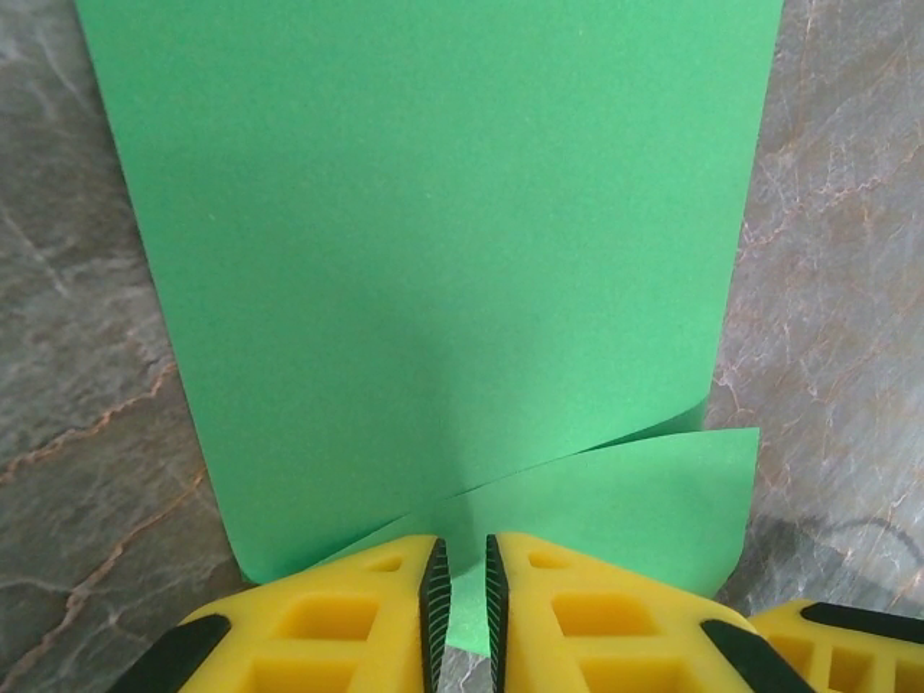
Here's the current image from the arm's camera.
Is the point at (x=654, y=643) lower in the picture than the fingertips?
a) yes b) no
a) yes
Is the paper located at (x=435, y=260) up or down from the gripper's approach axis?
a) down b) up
b) up
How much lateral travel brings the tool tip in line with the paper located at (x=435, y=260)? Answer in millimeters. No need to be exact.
left 4 mm
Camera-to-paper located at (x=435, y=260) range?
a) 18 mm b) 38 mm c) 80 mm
c) 80 mm
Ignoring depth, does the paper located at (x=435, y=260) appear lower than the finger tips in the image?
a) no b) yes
a) no
